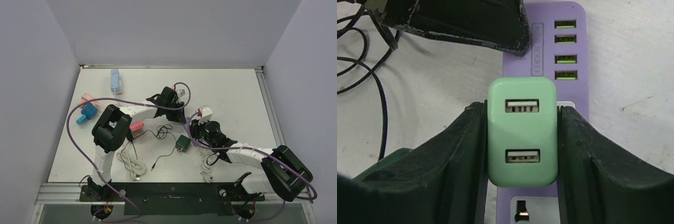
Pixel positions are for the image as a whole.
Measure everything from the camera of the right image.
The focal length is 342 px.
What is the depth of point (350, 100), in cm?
23.4
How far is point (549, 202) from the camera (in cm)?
17.1
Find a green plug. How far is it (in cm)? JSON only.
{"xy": [522, 131], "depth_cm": 12.1}
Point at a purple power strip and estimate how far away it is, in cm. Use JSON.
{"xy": [555, 49], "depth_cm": 19.5}
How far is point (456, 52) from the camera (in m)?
0.235
